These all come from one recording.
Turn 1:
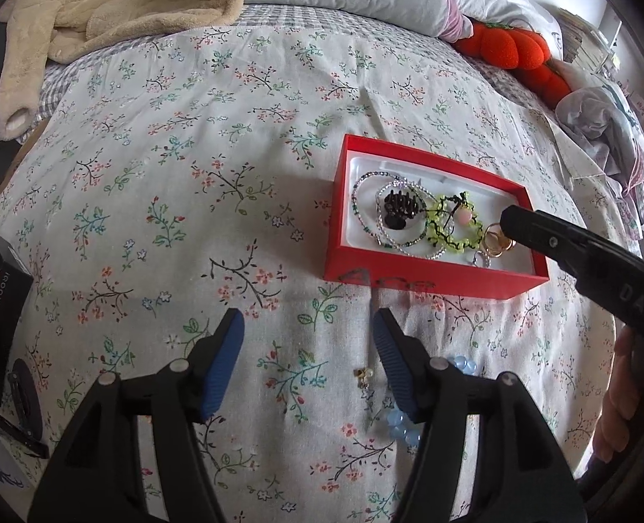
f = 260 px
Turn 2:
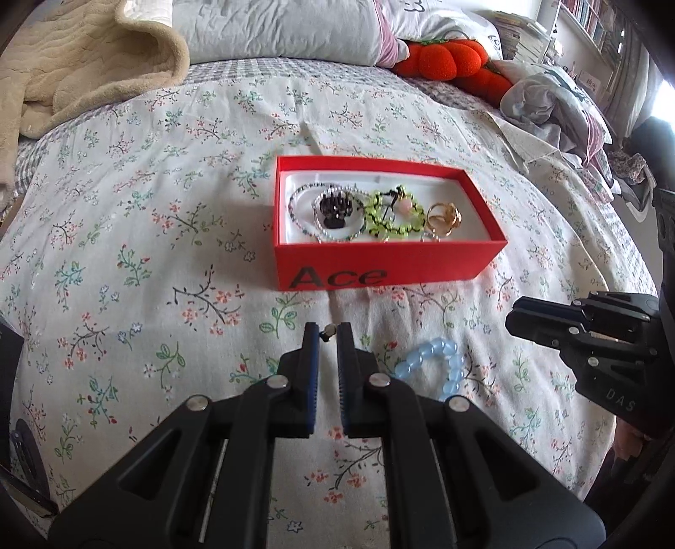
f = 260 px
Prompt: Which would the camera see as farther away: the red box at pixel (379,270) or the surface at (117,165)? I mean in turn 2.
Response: surface at (117,165)

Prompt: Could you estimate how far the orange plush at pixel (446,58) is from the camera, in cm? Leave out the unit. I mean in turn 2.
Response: 53.0

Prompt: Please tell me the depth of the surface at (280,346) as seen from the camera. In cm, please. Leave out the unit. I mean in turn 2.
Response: 16.7

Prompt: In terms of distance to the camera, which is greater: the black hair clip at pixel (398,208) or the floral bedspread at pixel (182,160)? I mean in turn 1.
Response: floral bedspread

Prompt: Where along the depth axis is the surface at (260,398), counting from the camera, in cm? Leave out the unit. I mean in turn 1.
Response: 14.9

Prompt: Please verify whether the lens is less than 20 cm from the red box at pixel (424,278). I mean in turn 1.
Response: Yes.

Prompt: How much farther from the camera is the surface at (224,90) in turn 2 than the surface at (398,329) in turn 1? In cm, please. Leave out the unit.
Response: 22.6

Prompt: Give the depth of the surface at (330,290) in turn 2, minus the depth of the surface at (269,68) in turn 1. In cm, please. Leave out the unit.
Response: -8.5

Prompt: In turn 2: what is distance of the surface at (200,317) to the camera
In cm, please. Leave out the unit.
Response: 16.5

